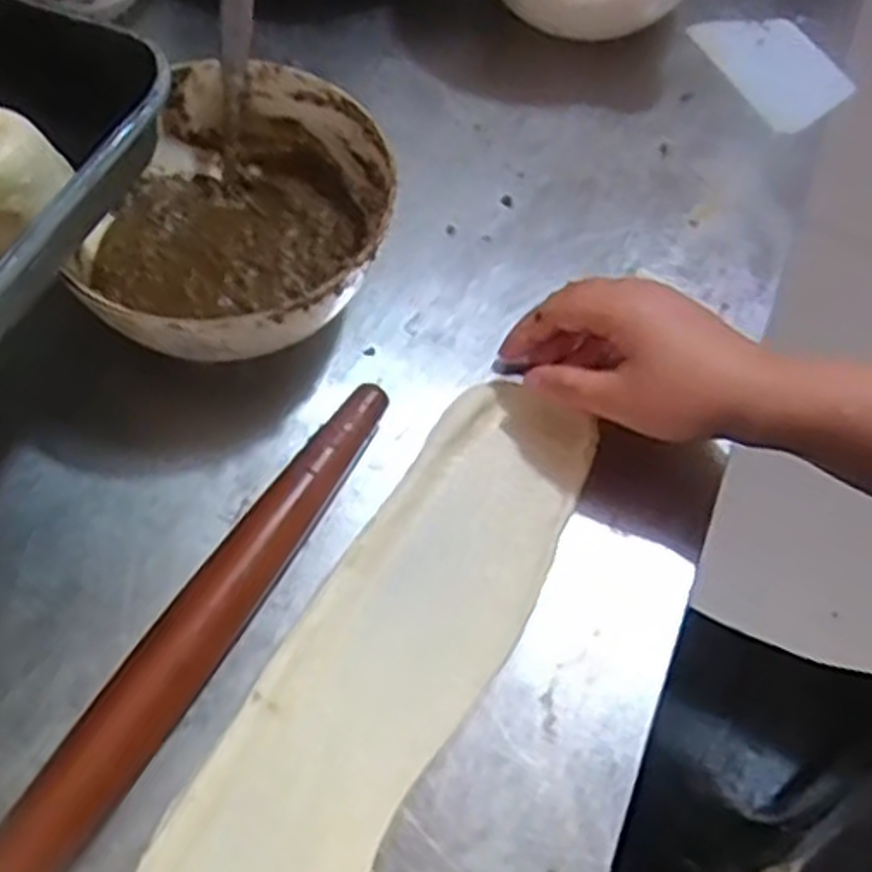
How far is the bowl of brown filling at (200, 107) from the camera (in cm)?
53.4
